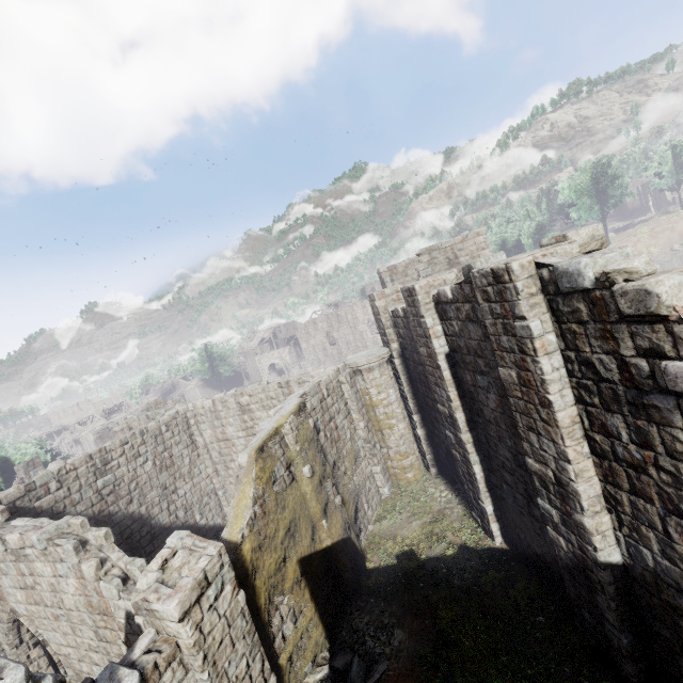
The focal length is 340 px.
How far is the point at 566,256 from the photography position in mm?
5523

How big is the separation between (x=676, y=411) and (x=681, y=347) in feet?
2.93

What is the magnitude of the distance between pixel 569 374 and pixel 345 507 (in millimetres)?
9367

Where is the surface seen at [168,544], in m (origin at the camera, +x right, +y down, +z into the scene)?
(-3.68, 4.31, 7.24)

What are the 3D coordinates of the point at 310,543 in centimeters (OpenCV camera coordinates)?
(-92, 593, 1001)

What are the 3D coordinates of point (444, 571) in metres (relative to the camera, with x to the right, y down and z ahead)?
(3.14, 7.01, 10.41)

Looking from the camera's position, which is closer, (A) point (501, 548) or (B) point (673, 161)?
(A) point (501, 548)

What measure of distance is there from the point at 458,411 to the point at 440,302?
329 centimetres

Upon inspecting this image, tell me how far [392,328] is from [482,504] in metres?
7.41

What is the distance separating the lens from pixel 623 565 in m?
6.07

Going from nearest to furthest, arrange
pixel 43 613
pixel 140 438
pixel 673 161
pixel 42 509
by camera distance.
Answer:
pixel 43 613 < pixel 42 509 < pixel 140 438 < pixel 673 161

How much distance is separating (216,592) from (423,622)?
5907 mm

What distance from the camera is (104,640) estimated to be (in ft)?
26.4

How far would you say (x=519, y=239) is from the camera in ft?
190

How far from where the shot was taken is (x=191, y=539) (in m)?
7.20

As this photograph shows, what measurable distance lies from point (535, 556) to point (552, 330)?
280 inches

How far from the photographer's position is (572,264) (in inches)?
193

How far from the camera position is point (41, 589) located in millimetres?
8672

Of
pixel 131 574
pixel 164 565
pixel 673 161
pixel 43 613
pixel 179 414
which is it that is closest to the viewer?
pixel 164 565

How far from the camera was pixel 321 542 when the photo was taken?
1053cm

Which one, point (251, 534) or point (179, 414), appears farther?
point (179, 414)

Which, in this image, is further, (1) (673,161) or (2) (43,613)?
(1) (673,161)

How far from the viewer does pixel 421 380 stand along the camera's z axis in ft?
44.7
